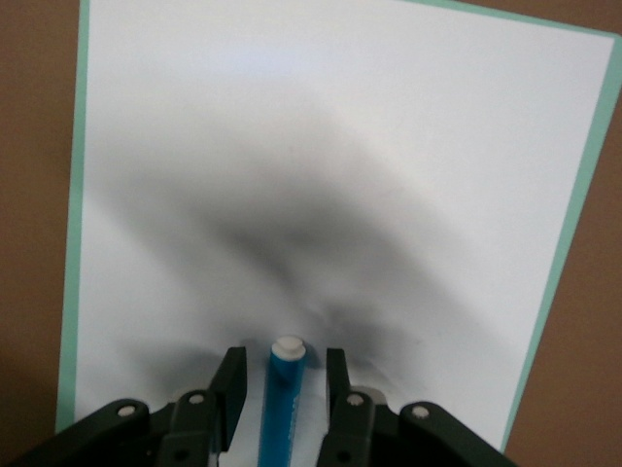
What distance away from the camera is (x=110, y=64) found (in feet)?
0.499

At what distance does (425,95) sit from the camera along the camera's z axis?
6.10 inches

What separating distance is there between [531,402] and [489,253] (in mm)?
80

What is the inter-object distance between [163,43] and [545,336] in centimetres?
21.2

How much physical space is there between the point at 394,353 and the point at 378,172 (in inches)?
3.31

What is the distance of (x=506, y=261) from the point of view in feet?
0.551

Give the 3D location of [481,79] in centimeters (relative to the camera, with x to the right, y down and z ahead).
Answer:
(6.9, -6.4, 15.4)

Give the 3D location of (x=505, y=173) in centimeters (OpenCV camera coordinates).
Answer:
(8.3, -2.7, 16.1)

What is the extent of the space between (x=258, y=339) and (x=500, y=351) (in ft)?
0.374

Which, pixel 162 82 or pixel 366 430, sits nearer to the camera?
pixel 366 430

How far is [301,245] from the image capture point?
166mm

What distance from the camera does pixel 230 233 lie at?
16.5 centimetres

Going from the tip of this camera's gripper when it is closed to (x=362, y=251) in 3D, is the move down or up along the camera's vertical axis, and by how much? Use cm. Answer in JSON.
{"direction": "up", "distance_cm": 5.3}

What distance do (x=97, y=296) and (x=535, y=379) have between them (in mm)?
210

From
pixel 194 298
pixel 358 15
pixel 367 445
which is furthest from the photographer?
pixel 194 298

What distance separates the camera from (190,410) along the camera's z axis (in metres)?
0.112

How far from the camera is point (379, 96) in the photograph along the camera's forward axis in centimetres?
15.5

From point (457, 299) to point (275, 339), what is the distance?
0.280 feet

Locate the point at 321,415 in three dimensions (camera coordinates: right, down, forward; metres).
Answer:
(0.004, 0.088, 0.182)

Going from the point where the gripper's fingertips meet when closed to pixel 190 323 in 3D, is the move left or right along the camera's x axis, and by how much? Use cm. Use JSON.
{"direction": "left", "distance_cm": 4.6}

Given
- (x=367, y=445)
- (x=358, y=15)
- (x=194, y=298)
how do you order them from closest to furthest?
1. (x=367, y=445)
2. (x=358, y=15)
3. (x=194, y=298)

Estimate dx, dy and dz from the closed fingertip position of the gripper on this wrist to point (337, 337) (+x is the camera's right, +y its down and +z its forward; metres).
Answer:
(0.022, -0.013, 0.011)

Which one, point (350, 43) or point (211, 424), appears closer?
point (211, 424)

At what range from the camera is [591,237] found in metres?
0.167

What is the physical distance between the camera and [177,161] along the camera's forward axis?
15.9cm

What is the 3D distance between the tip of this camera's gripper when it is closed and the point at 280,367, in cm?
0.5

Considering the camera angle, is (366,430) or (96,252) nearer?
(366,430)
